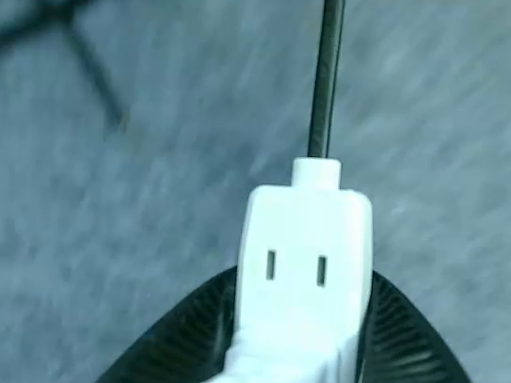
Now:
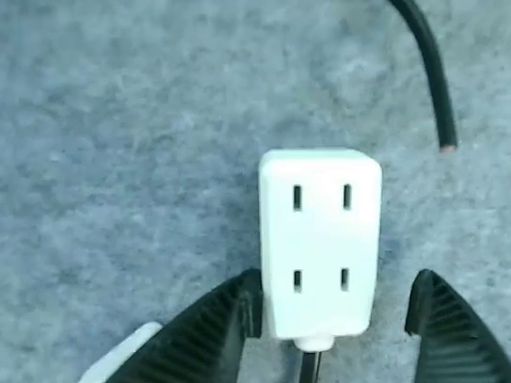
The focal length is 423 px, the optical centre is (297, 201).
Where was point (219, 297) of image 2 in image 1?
on the gripper
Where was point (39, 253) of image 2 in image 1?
out of view
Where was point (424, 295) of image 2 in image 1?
on the gripper
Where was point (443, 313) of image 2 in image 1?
on the gripper
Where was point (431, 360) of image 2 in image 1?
on the gripper
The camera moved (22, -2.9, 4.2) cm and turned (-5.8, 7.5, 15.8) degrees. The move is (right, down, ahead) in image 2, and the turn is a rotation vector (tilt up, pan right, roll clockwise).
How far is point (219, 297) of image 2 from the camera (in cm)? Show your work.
Match in image 1: it moves with the camera, so can't triangulate
Depth by eye ≈ 10.5 cm
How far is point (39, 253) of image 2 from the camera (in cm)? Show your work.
Match in image 1: out of view, so can't triangulate
Depth by eye ≈ 11.6 cm
